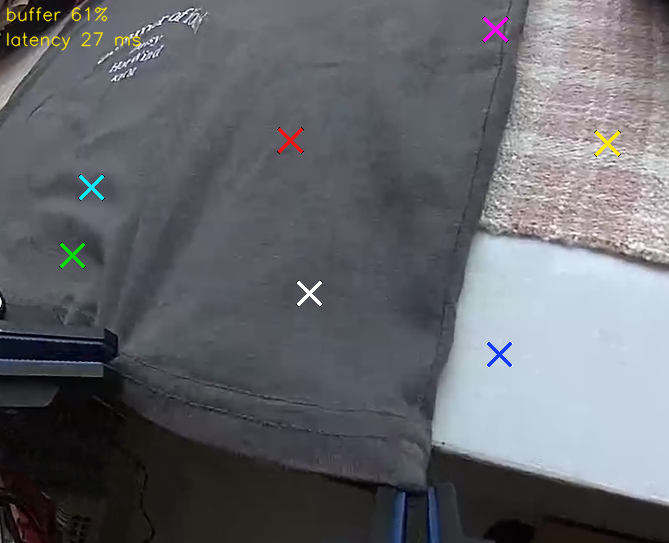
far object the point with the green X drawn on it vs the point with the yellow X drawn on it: the point with the green X drawn on it
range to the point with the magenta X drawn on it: 19.0 cm
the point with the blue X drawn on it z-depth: 12.9 cm
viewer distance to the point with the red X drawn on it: 19.6 cm
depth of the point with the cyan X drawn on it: 24.5 cm
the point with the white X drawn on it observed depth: 15.8 cm
